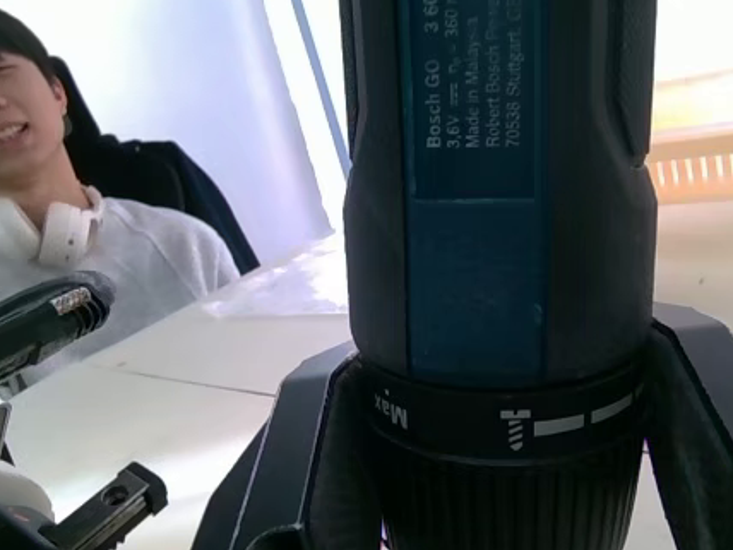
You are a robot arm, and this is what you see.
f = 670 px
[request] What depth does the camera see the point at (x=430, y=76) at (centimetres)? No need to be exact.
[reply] It's about 7cm away.
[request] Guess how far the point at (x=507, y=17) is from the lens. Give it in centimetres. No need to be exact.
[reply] Approximately 6cm.
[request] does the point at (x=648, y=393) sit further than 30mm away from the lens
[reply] yep
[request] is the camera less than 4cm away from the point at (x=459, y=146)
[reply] nope
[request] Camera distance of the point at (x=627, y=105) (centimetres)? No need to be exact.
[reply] Its depth is about 7cm.
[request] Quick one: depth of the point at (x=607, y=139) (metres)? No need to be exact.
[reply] Roughly 0.07m.
